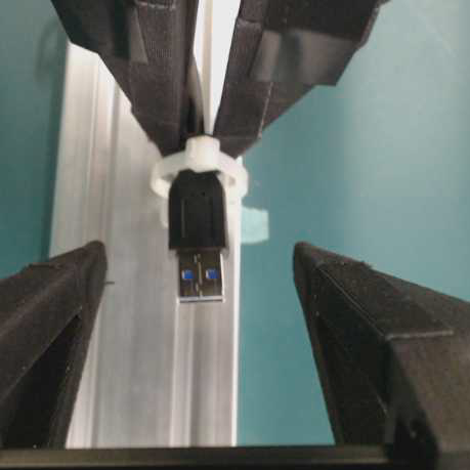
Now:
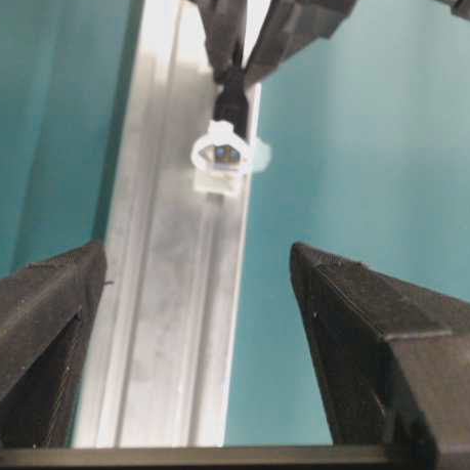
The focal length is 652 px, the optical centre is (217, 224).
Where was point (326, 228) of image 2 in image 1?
out of view
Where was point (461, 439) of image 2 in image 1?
on the gripper
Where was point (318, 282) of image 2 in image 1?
on the gripper
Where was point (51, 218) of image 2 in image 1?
out of view
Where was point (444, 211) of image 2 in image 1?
out of view
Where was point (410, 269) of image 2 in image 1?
out of view
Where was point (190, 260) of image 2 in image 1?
out of view
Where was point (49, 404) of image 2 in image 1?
on the gripper
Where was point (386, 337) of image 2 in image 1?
on the gripper
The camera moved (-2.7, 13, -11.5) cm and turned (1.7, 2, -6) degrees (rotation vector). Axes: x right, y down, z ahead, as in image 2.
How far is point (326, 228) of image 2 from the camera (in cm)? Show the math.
In image 1: out of view, so can't triangulate
Depth ~ 31.5 cm
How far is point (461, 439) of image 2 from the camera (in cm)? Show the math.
In image 1: it moves with the camera, so can't triangulate
Depth ~ 6.7 cm
